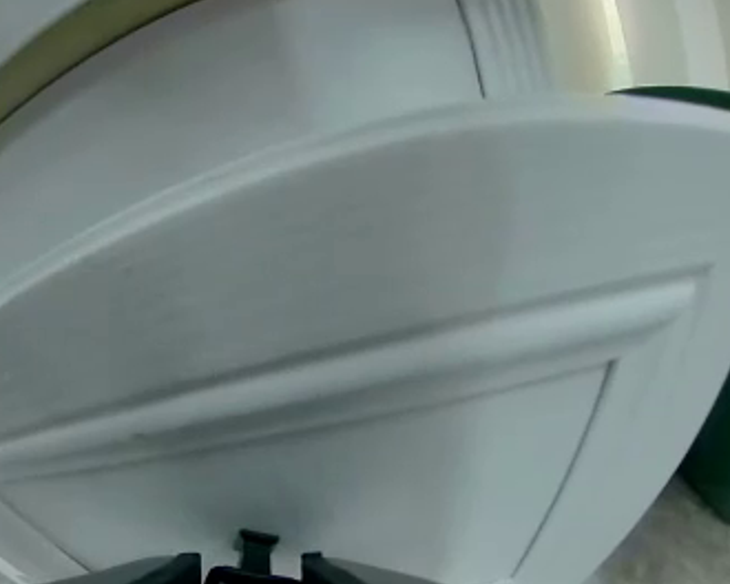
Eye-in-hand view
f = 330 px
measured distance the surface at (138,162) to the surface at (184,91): 5 centimetres
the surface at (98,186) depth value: 16 centimetres
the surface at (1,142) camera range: 13 centimetres
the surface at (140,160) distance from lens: 17 centimetres
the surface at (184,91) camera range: 16 centimetres
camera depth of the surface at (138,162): 17 centimetres
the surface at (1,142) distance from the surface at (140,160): 9 centimetres
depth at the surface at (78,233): 17 centimetres
